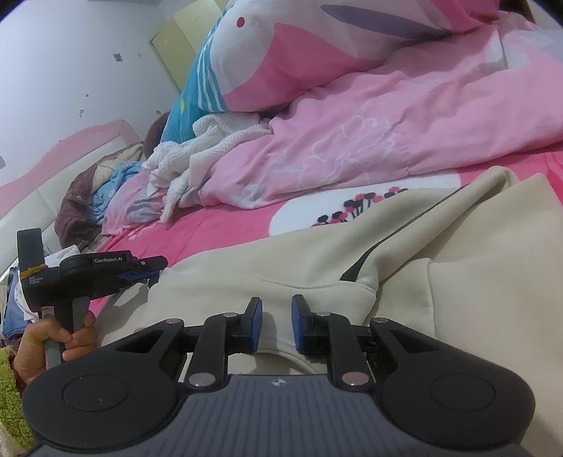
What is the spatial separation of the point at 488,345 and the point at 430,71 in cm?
36.2

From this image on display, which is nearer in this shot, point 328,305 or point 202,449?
point 202,449

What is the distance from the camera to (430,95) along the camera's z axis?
0.691 feet

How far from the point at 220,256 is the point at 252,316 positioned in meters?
0.11

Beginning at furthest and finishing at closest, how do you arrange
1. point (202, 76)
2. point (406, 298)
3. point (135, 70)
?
point (135, 70) > point (202, 76) > point (406, 298)

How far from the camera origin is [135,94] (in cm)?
147.1

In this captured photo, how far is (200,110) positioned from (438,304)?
61.7 cm

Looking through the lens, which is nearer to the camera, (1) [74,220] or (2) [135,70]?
(1) [74,220]

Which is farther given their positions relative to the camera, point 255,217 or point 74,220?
point 74,220

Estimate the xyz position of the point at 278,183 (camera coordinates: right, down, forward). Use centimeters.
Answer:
(-0.1, -6.8, 30.7)

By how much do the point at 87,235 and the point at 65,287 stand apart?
0.85 meters

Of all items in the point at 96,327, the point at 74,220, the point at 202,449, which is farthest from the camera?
the point at 74,220

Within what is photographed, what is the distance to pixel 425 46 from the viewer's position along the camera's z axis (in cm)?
27.3

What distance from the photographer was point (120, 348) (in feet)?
0.22

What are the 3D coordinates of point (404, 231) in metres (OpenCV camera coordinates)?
(0.064, -0.005, 0.124)

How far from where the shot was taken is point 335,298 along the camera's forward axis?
12.4cm

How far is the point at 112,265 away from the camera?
23.1 centimetres

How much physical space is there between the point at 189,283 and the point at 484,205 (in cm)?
20.4

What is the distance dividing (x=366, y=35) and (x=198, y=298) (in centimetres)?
40.7

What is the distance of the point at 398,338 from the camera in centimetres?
7.9

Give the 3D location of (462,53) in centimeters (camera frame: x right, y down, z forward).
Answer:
(25.6, -26.2, 22.8)

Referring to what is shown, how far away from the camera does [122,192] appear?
33.61 inches

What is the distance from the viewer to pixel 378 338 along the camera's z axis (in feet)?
0.26
